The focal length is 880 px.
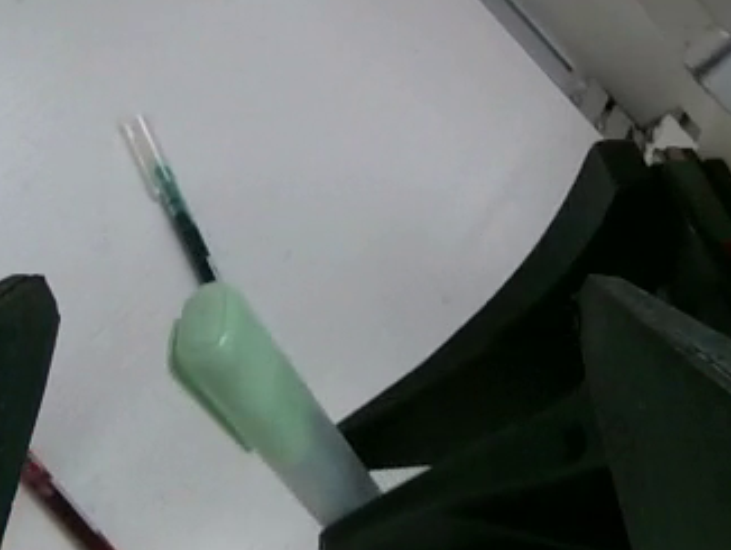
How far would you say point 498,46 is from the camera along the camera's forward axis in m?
0.637

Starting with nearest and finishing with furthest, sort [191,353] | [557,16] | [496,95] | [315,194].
1. [191,353]
2. [315,194]
3. [496,95]
4. [557,16]

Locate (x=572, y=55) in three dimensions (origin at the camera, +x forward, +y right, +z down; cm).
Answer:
(72.3, 17.3, -18.4)

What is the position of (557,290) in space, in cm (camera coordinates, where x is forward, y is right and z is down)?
(21.4, 4.6, 0.3)

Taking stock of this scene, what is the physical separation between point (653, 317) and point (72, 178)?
1.178ft

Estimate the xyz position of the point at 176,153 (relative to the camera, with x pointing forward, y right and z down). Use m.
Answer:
(0.461, -0.101, -0.065)

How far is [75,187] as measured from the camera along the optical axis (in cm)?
42.4

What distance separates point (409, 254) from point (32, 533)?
10.17 inches

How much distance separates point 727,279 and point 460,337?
0.074 metres

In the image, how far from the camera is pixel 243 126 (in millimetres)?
490

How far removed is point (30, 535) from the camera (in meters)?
0.374

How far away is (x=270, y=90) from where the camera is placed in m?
0.507

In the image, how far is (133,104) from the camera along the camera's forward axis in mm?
455

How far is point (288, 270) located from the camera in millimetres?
480

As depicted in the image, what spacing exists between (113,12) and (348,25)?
15.9 centimetres

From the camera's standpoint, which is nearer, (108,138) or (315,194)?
(108,138)

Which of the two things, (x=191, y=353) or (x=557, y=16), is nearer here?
(x=191, y=353)

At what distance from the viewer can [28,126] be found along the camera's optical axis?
41.9 centimetres

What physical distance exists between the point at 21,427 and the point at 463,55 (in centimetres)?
52.2

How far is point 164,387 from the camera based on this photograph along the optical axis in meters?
0.424

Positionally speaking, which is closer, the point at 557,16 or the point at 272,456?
the point at 272,456

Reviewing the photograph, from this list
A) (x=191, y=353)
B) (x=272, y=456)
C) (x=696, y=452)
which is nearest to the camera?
(x=696, y=452)

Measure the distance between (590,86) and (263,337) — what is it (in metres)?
0.581
